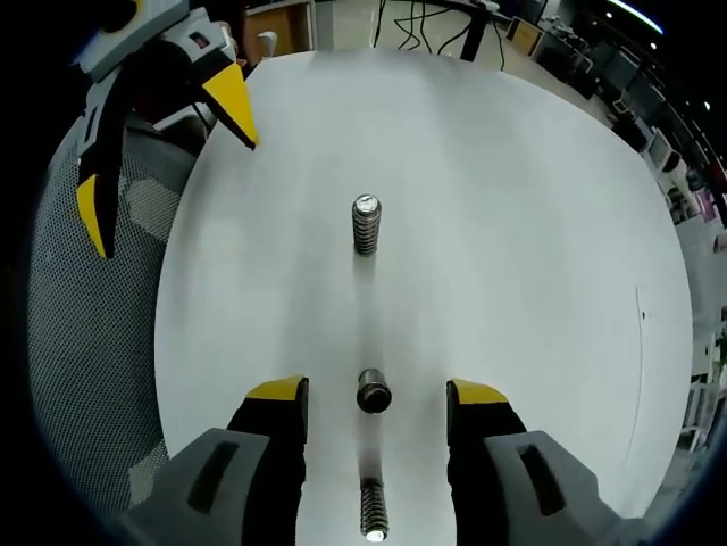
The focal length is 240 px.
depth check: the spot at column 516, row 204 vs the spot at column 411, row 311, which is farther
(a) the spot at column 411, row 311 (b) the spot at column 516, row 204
b
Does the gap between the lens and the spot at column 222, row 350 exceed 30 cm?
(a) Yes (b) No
b
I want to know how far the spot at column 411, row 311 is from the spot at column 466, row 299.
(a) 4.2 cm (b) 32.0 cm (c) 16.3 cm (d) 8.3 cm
a
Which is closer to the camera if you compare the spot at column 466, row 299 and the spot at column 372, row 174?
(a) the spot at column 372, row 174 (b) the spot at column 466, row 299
b
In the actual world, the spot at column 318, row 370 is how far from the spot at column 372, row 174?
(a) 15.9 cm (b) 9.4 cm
a
